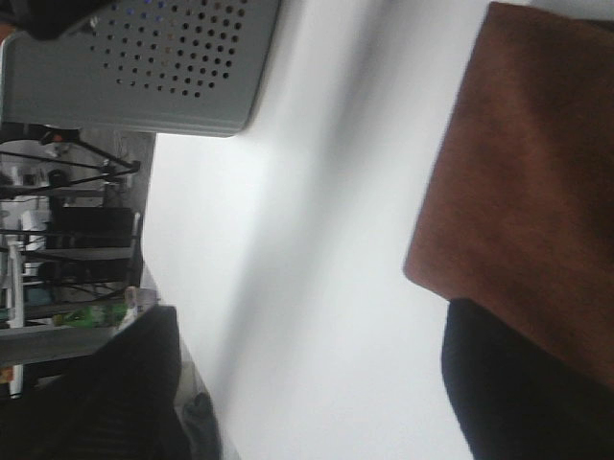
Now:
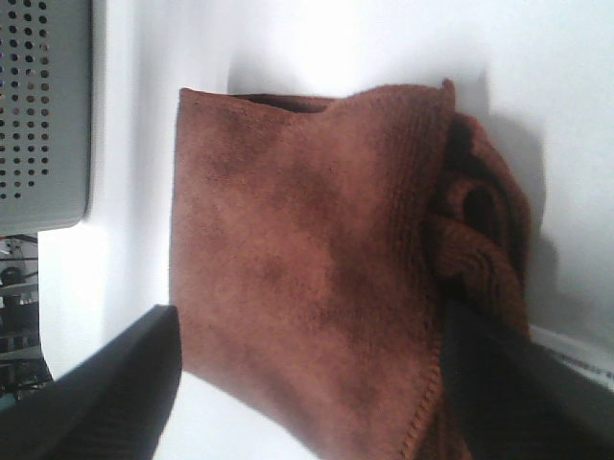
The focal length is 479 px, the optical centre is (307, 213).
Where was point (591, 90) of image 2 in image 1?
out of view
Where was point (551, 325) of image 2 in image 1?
out of view
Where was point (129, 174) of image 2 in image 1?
[330, 91]
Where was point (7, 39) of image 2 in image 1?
out of view
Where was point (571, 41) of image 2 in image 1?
out of view
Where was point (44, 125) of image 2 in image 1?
[235, 25]
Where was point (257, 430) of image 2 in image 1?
hidden
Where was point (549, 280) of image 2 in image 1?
out of view
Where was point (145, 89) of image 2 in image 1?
out of view
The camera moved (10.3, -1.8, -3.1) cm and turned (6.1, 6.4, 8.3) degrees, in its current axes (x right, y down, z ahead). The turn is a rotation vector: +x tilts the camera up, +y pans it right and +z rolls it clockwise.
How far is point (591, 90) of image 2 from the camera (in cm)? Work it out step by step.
In image 1: out of view, so can't triangulate
Estimated depth ≈ 12.4 cm
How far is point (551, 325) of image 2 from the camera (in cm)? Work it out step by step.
In image 1: out of view, so can't triangulate
Estimated depth ≈ 13.4 cm
